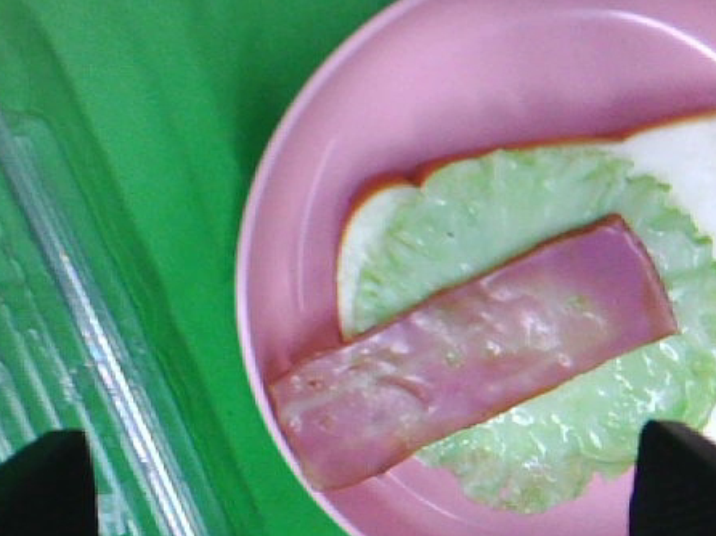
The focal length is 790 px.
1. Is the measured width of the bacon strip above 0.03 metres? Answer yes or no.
Yes.
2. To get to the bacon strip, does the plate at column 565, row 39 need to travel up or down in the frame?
Down.
